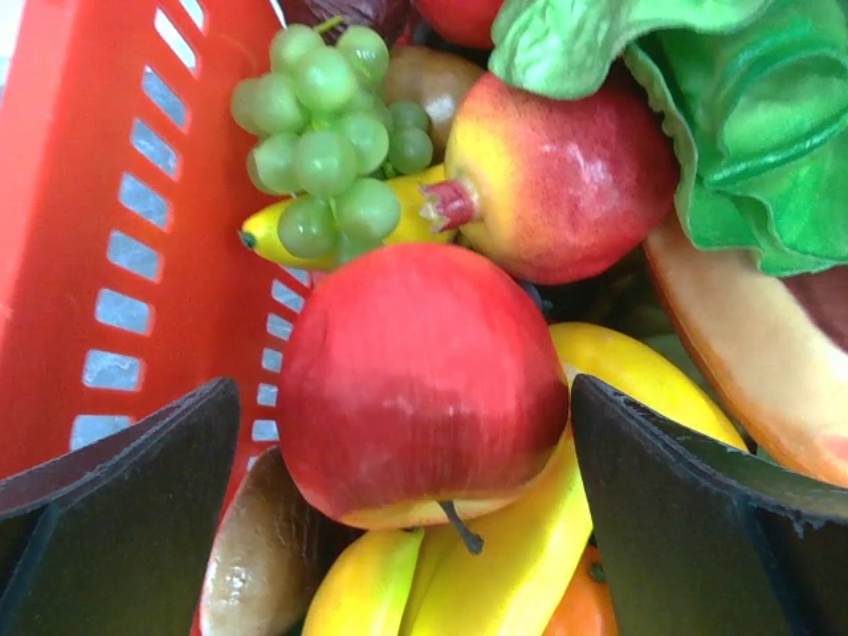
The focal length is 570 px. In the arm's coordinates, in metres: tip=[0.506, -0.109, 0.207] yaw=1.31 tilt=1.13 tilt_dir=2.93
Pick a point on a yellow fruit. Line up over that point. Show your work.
Yellow fruit: pixel (361, 596)
Where the gripper would land: (402, 391)
Gap right in the image: about -0.015 m
Gap up in the image: about -0.056 m
Image right, in the arm's axes = (cos(yaw), sin(yaw)) = (cos(1.31), sin(1.31)) = (0.258, 0.966)
Image up, in the arm's axes = (-sin(yaw), cos(yaw)) = (-0.966, 0.258)
Move = gap right * image right + gap up * image up = -0.015 * (0.258, 0.966) + (-0.056) * (-0.966, 0.258) = (0.050, -0.029) m
New position = tip + move = (0.506, -0.109) + (0.050, -0.029) = (0.556, -0.138) m
Length of the move = sqrt(0.050^2 + (-0.029)^2) = 0.058 m
Lined up before moving (within 0.02 m)? 0.058 >= 0.02, so no
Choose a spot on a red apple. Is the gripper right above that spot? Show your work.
Red apple: pixel (423, 396)
Where the gripper would land: (402, 391)
Gap right in the image: about 0.006 m
Gap up in the image: about -0.005 m
Image right, in the arm's axes = (cos(yaw), sin(yaw)) = (cos(1.31), sin(1.31)) = (0.258, 0.966)
Image up, in the arm's axes = (-sin(yaw), cos(yaw)) = (-0.966, 0.258)
Move = gap right * image right + gap up * image up = 0.006 * (0.258, 0.966) + (-0.005) * (-0.966, 0.258) = (0.006, 0.005) m
New position = tip + move = (0.506, -0.109) + (0.006, 0.005) = (0.512, -0.104) m
Length of the move = sqrt(0.006^2 + 0.005^2) = 0.008 m
Lined up (within 0.02 m)? 0.008 < 0.02, so yes
